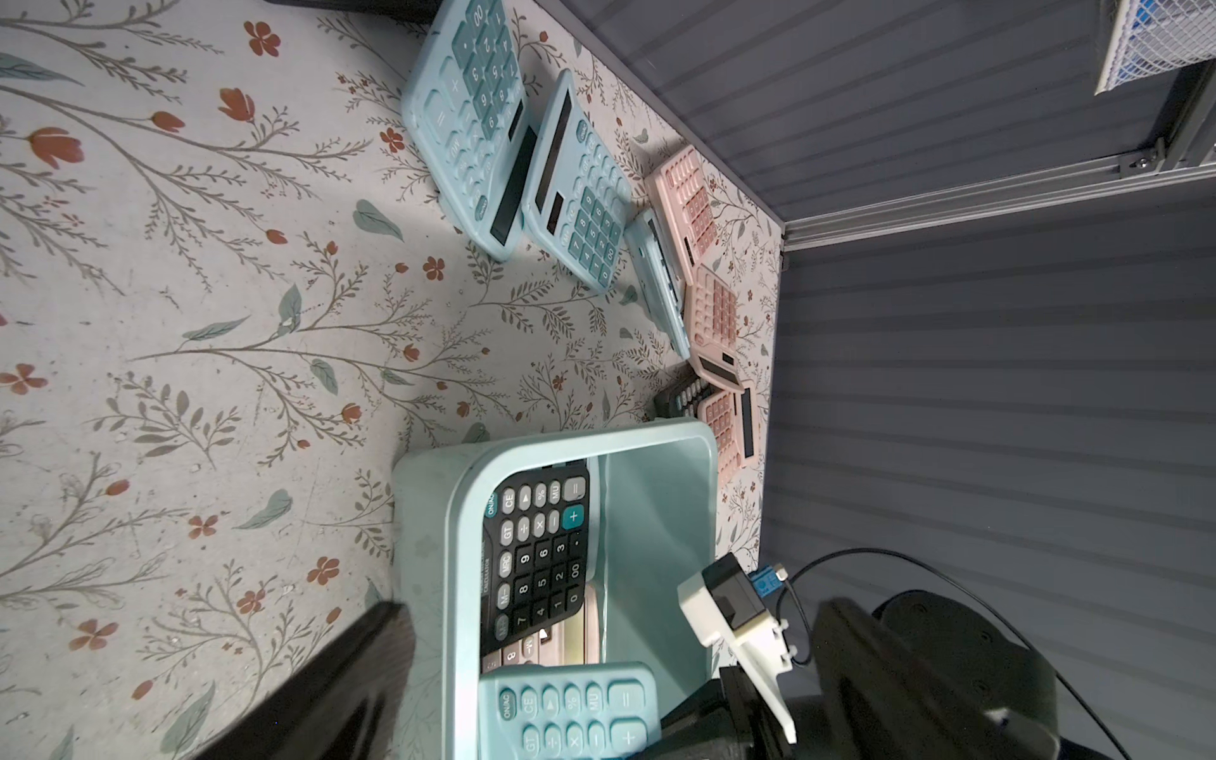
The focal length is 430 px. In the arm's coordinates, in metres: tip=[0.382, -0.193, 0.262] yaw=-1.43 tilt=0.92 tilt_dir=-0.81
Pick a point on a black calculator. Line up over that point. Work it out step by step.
Black calculator: at (534, 526)
Spot straight below the gripper: (317, 472)
Offset right in the image ≈ 0.126 m
Offset up in the image ≈ -0.049 m
Image right, in the arm's axes = (cos(yaw), sin(yaw)) = (cos(-1.43), sin(-1.43)) = (0.140, -0.990)
Image up, in the arm's axes = (-sin(yaw), cos(yaw)) = (0.990, 0.140)
Move = offset right * image right + offset up * image up = 0.126 * (0.140, -0.990) + (-0.049) * (0.990, 0.140) = (-0.031, -0.132) m
New position = tip + move = (0.382, -0.193) + (-0.031, -0.132) = (0.351, -0.325) m
Distance to move = sqrt((-0.031)^2 + (-0.132)^2) = 0.136 m
Already lined up (within 0.02 m)? 0.136 >= 0.02, so no
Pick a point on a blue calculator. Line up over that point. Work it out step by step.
Blue calculator: at (466, 120)
Spot straight below the gripper: (317, 472)
Offset right in the image ≈ 0.060 m
Offset up in the image ≈ 0.202 m
Image right, in the arm's axes = (cos(yaw), sin(yaw)) = (cos(-1.43), sin(-1.43)) = (0.140, -0.990)
Image up, in the arm's axes = (-sin(yaw), cos(yaw)) = (0.990, 0.140)
Move = offset right * image right + offset up * image up = 0.060 * (0.140, -0.990) + 0.202 * (0.990, 0.140) = (0.208, -0.031) m
New position = tip + move = (0.382, -0.193) + (0.208, -0.031) = (0.590, -0.224) m
Distance to move = sqrt(0.208^2 + (-0.031)^2) = 0.210 m
Already lined up (within 0.02 m)? 0.210 >= 0.02, so no
